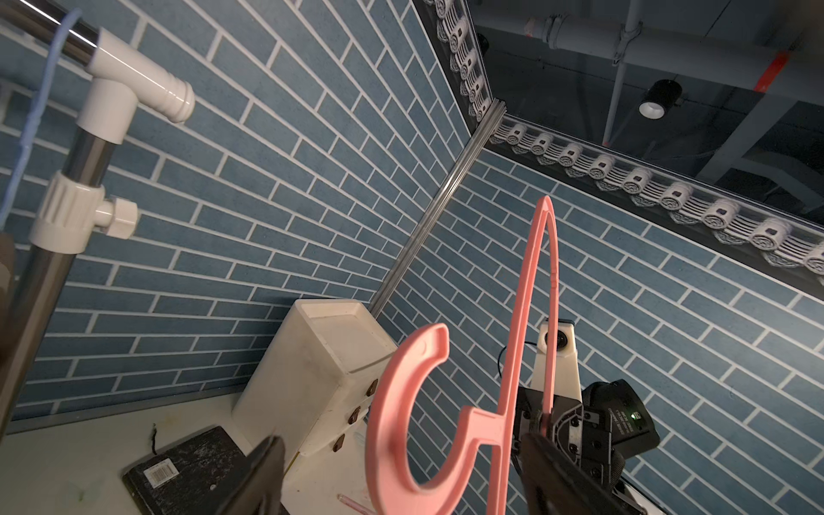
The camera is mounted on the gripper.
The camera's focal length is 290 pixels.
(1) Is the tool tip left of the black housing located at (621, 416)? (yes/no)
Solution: Yes.
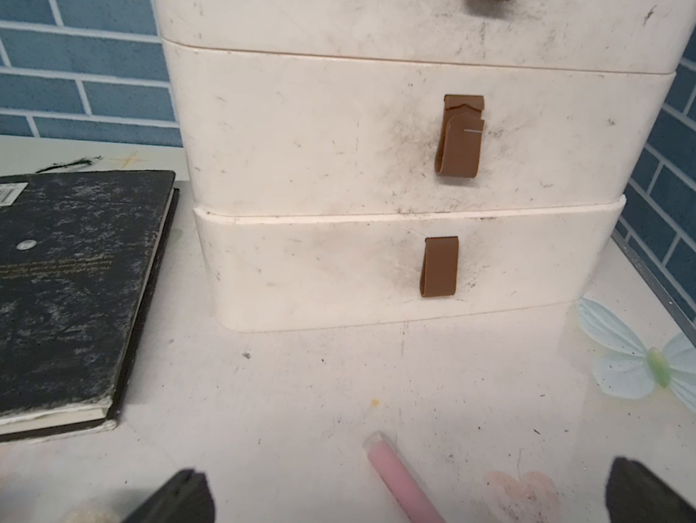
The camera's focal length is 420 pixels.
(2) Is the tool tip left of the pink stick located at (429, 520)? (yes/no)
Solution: Yes.
